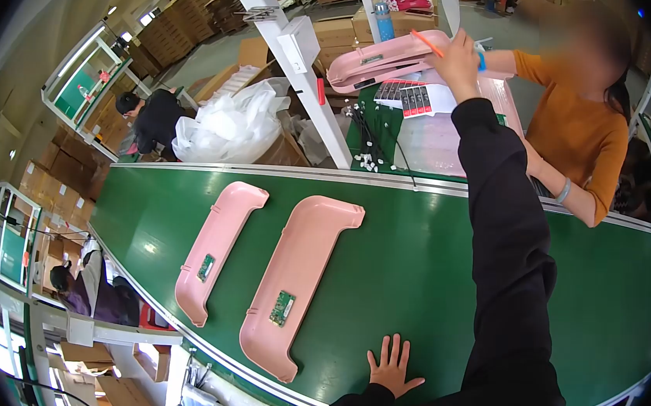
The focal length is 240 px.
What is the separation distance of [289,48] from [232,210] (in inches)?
22.11

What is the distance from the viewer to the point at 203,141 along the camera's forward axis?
1226 mm

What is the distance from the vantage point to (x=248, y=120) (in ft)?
4.100

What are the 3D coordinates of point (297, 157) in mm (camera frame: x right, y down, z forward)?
(-170, -279, 1445)

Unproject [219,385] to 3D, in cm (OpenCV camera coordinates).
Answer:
(-31.7, 54.1, 50.1)

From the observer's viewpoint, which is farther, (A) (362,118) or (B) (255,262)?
(A) (362,118)

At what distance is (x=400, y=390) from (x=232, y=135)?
1.367m

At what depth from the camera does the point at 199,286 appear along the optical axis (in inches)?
26.64

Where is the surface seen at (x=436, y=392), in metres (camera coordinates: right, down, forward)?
(0.241, 0.413, 0.355)

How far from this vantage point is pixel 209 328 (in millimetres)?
602

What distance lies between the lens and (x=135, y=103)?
1.199 m

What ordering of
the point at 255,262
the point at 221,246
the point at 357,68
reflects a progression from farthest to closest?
1. the point at 357,68
2. the point at 221,246
3. the point at 255,262

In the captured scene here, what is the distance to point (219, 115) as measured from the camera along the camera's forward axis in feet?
3.868

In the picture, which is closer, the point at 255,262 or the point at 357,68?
the point at 255,262

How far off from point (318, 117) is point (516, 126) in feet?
2.052

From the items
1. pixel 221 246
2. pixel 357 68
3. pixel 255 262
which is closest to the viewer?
pixel 255 262

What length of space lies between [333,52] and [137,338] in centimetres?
218.8

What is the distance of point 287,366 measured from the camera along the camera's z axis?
483mm

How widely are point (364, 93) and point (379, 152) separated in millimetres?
290

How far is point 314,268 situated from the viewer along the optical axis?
596 mm

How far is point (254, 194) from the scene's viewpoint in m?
0.740

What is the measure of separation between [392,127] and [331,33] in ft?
4.390
